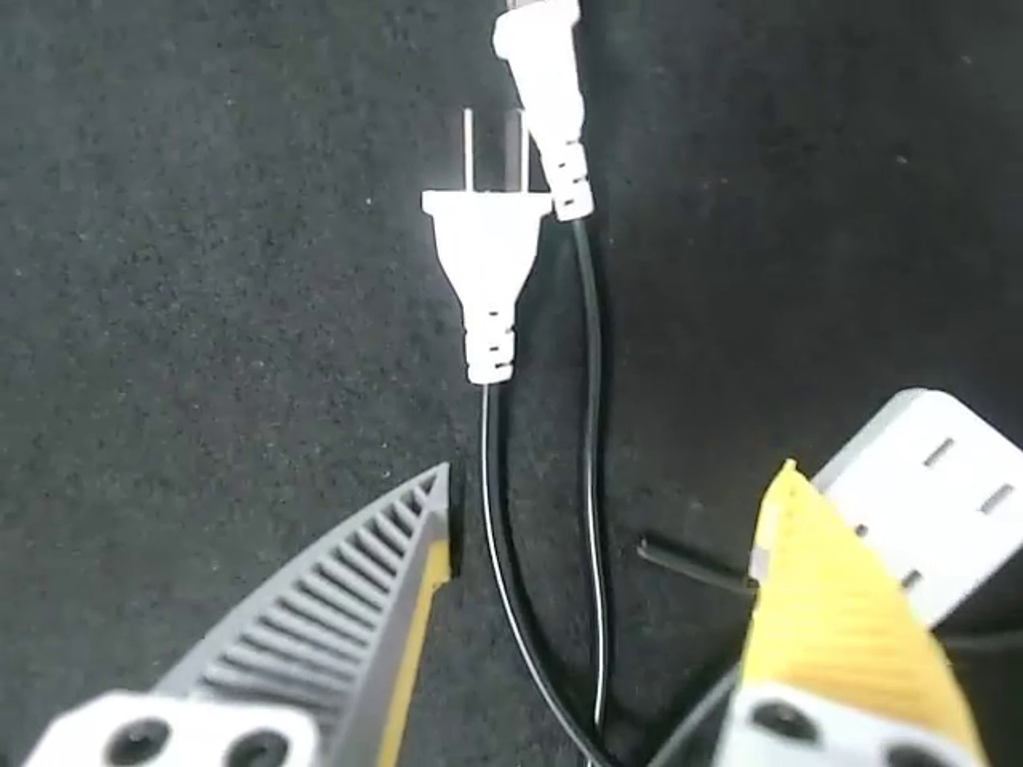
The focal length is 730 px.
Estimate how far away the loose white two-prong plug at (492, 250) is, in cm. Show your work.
Physical span: about 1.9 cm
Opposite edges: (435, 237), (534, 261)
Span in the image = sqrt((534 - 435)^2 + (261 - 237)^2) = 102 px
Distance = focal length * physical span / span in the image = 730 * 1.9 / 102 = 13.6 cm
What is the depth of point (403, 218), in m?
0.147
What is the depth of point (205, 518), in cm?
15.7
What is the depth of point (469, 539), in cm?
15.4
